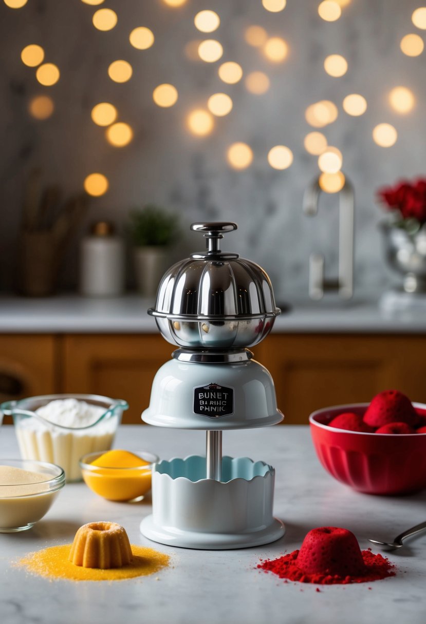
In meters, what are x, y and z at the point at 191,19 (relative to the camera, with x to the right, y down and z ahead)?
(-0.08, -1.10, 2.95)

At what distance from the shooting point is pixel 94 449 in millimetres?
1174

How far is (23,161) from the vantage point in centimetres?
303

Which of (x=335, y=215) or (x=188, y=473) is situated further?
(x=335, y=215)

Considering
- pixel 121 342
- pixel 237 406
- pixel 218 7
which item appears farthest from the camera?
pixel 218 7

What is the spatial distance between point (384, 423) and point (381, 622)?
42cm

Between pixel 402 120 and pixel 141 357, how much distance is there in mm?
1399

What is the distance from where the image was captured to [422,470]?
107 centimetres

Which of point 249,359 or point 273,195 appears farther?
point 273,195

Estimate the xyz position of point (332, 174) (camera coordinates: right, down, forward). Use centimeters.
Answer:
(46, -53, 302)

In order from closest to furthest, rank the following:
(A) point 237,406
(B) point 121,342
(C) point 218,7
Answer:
1. (A) point 237,406
2. (B) point 121,342
3. (C) point 218,7

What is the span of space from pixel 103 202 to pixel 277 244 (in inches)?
27.4

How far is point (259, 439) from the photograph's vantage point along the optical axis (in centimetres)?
137

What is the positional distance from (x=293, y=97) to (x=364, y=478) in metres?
2.18

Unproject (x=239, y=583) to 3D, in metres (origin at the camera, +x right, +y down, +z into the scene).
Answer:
(0.03, 0.28, 0.80)

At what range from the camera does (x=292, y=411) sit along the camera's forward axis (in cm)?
250

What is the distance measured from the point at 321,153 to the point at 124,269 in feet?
2.91

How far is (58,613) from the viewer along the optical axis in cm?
73

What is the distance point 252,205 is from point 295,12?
2.39ft

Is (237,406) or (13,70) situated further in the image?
(13,70)

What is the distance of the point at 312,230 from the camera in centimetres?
307

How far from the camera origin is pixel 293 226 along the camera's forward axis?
3.07 metres

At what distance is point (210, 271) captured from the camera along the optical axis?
3.02ft
